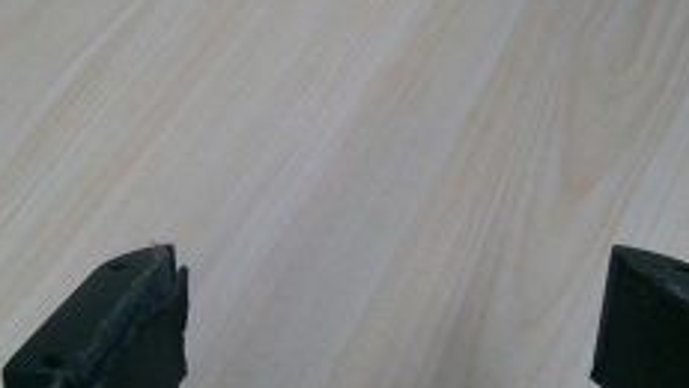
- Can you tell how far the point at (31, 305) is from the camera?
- 167 millimeters, roughly.
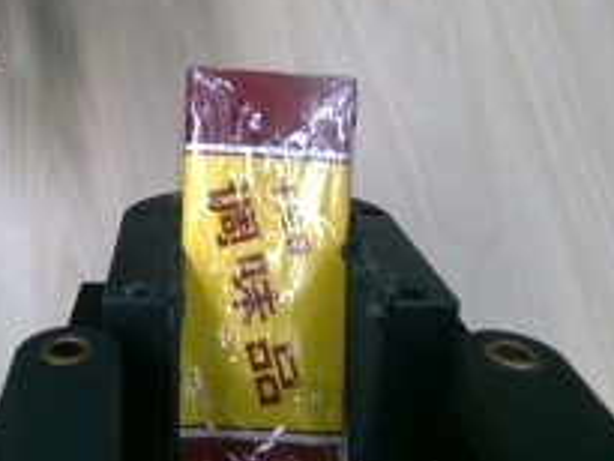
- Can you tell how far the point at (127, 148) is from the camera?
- 285 millimeters, roughly.
